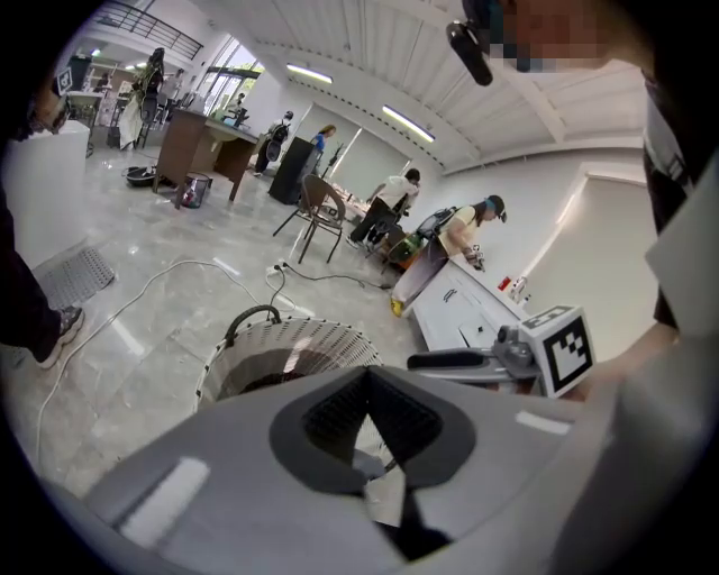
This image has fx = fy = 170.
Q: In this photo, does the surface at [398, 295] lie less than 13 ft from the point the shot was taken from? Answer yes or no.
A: Yes.
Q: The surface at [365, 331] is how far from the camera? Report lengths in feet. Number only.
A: 3.9
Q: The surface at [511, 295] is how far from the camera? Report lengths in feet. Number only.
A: 3.6
